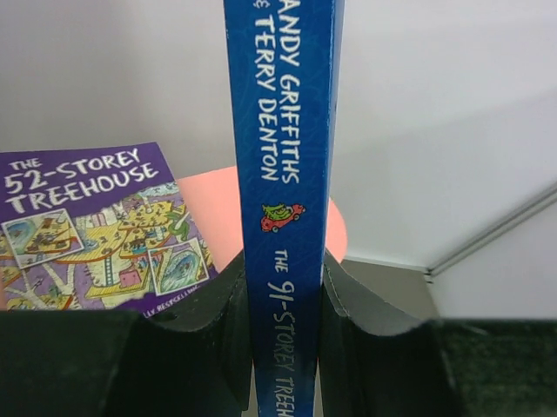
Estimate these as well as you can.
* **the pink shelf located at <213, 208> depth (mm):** 382
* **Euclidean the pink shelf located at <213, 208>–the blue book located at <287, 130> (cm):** 31.5
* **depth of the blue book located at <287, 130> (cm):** 7.8
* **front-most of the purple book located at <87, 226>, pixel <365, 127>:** purple book located at <87, 226>
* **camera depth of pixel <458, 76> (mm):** 561
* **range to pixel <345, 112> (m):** 0.586
